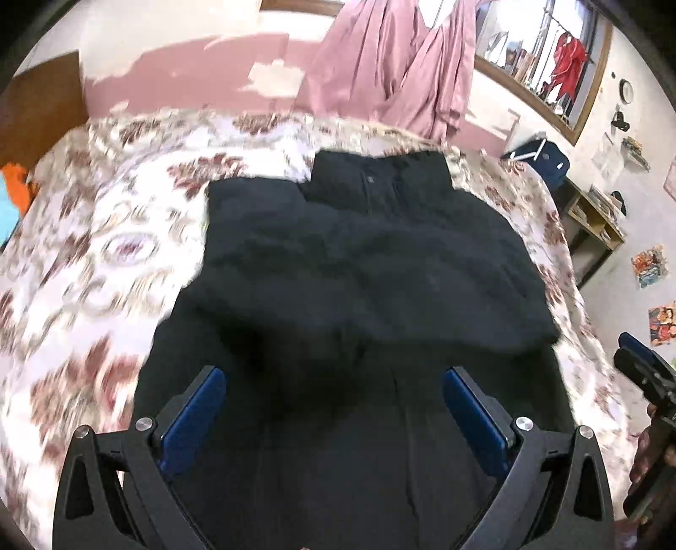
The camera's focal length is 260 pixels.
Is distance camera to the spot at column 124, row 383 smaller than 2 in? no
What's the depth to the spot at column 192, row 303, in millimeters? 207 mm
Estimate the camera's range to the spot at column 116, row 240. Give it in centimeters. 22.5 cm
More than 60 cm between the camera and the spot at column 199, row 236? no
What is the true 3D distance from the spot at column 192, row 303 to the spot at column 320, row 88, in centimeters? 98.7 cm
